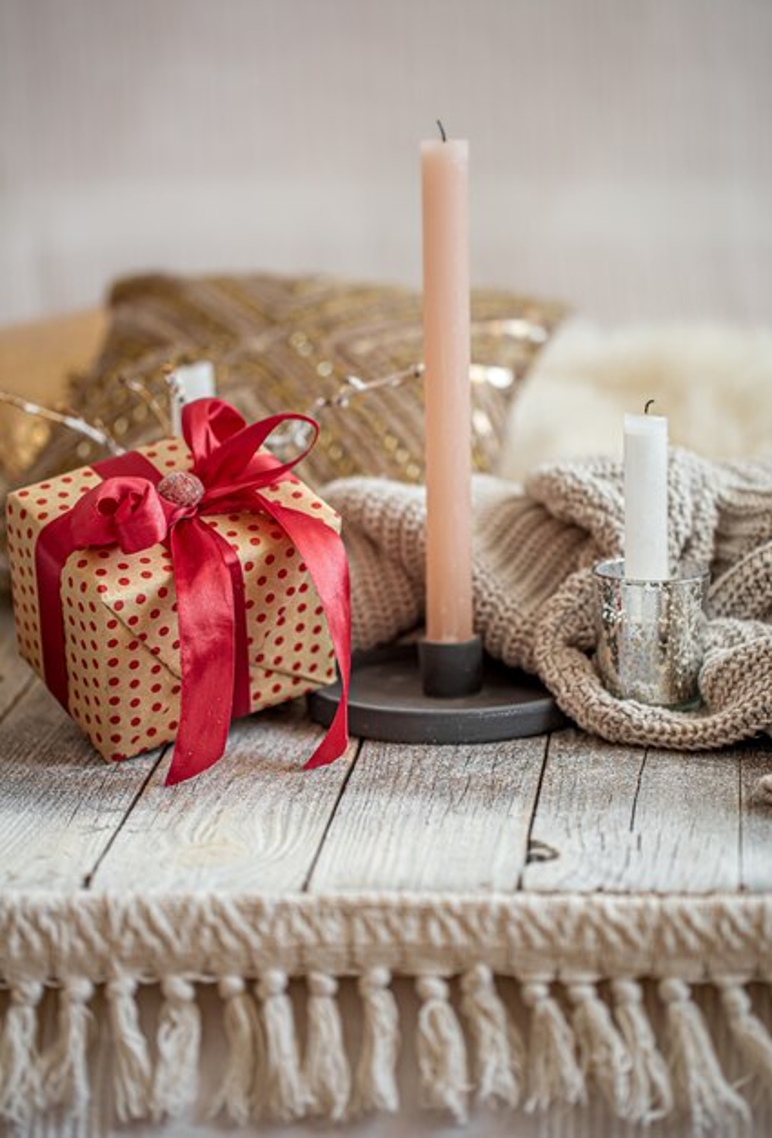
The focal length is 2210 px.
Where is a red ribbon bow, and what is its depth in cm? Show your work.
Pixel: (200, 571)
Edges: (186, 408), (222, 753)
Size in pixels = sqrt((222 - 186)^2 + (753 - 408)^2) = 347 px
Physical size ≈ 16.8 cm
Depth = focal length * physical size / size in pixels = 2210 * 16.8 / 347 = 107.0 cm
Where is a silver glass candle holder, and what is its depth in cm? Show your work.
Pixel: (651, 635)
Edges: (622, 560), (667, 706)
Size in pixels = sqrt((667 - 622)^2 + (706 - 560)^2) = 153 px
Physical size ≈ 7.5 cm
Depth = focal length * physical size / size in pixels = 2210 * 7.5 / 153 = 108.3 cm
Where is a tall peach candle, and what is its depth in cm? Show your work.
Pixel: (447, 389)
Edges: (444, 139), (451, 640)
Size in pixels = sqrt((451 - 444)^2 + (640 - 139)^2) = 501 px
Physical size ≈ 25.3 cm
Depth = focal length * physical size / size in pixels = 2210 * 25.3 / 501 = 111.6 cm
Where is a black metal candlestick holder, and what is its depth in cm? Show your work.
Pixel: (438, 697)
Edges: (311, 693), (554, 702)
Size in pixels = sqrt((554 - 311)^2 + (702 - 693)^2) = 243 px
Physical size ≈ 12.5 cm
Depth = focal length * physical size / size in pixels = 2210 * 12.5 / 243 = 113.7 cm
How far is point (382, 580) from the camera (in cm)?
120.8
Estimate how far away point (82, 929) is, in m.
0.957
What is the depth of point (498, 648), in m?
1.166
